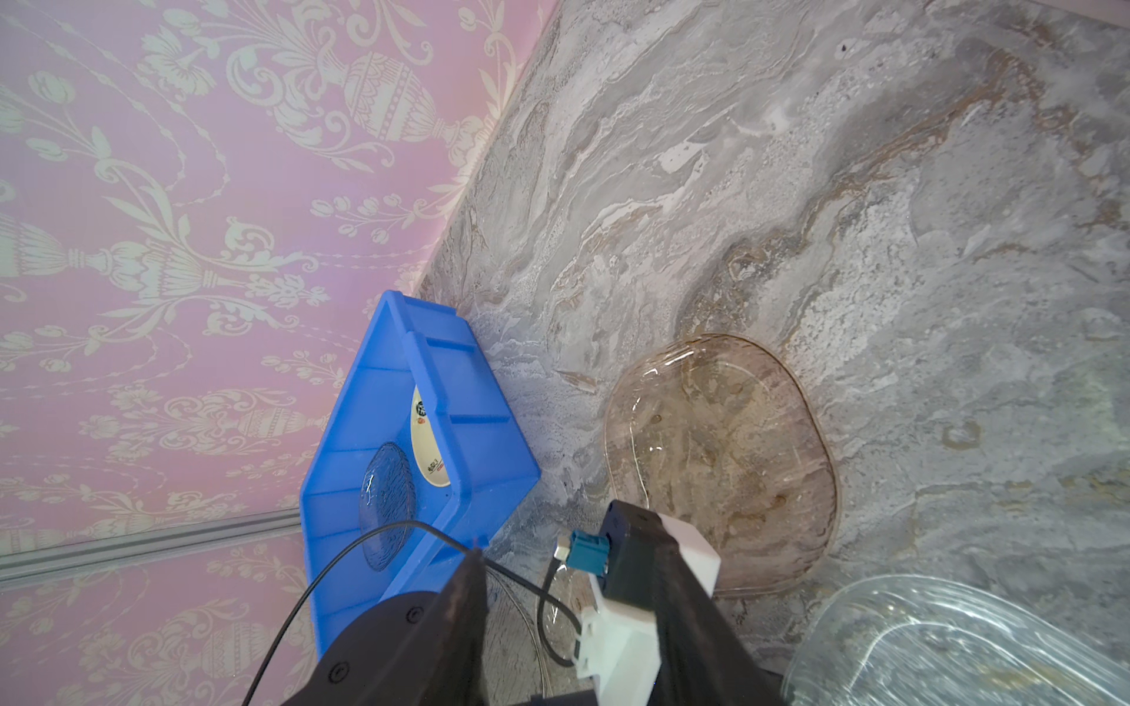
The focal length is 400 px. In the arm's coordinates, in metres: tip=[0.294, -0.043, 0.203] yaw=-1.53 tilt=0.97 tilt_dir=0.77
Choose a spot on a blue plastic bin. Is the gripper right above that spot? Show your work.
Blue plastic bin: pixel (421, 351)
Where the gripper would land: (793, 483)
Gap right in the image ≈ -0.271 m
Gap up in the image ≈ 0.094 m
Image right, in the arm's axes = (cos(yaw), sin(yaw)) = (cos(-1.53), sin(-1.53)) = (0.041, -0.999)
Image up, in the arm's axes = (-sin(yaw), cos(yaw)) = (0.999, 0.041)
Move = gap right × image right + gap up × image up = -0.271 × (0.041, -0.999) + 0.094 × (0.999, 0.041) = (0.083, 0.275) m
New position = tip + move = (0.294, -0.043) + (0.083, 0.275) = (0.377, 0.232) m
Length of the move = √(0.083² + 0.275²) = 0.287 m
Lined up (within 0.02 m)? 0.287 ≥ 0.02, so no
